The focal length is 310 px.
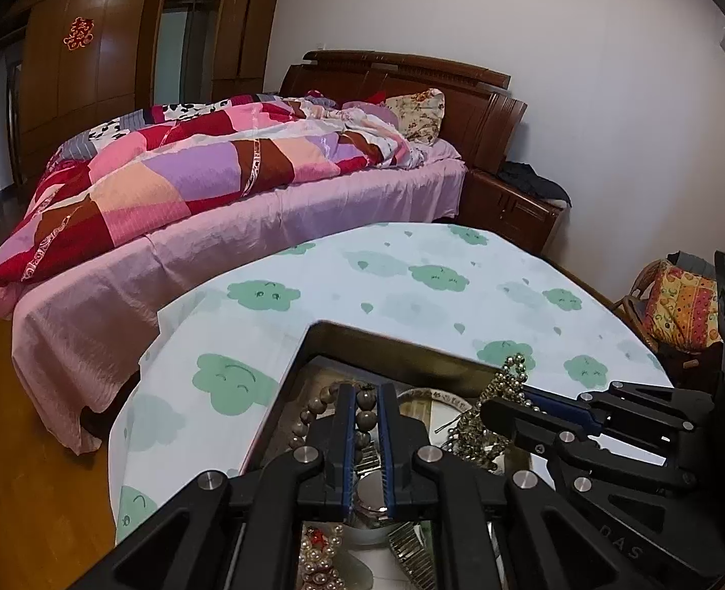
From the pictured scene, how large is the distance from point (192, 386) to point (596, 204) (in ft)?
6.49

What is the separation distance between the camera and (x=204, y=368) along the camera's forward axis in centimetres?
19.7

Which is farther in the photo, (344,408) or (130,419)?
(130,419)

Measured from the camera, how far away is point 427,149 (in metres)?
1.45

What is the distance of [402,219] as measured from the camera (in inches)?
49.15

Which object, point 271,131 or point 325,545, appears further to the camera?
point 271,131

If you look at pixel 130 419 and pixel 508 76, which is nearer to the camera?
pixel 130 419

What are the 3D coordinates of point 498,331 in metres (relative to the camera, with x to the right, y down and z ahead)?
(0.137, 0.035, 0.292)

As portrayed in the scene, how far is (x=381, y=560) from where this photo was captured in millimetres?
122

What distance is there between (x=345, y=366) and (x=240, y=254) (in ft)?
2.06

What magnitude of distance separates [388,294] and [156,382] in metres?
0.22

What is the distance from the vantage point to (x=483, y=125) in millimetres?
1441

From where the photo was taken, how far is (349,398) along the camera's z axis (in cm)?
10.6

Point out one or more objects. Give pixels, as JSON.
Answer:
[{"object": "brown bead bracelet", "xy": [363, 409]}, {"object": "pearl strand", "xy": [325, 577]}]

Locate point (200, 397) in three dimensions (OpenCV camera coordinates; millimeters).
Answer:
(-108, 67, 180)

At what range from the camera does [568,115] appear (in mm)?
1267

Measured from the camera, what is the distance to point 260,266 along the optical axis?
305mm

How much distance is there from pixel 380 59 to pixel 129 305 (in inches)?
85.37
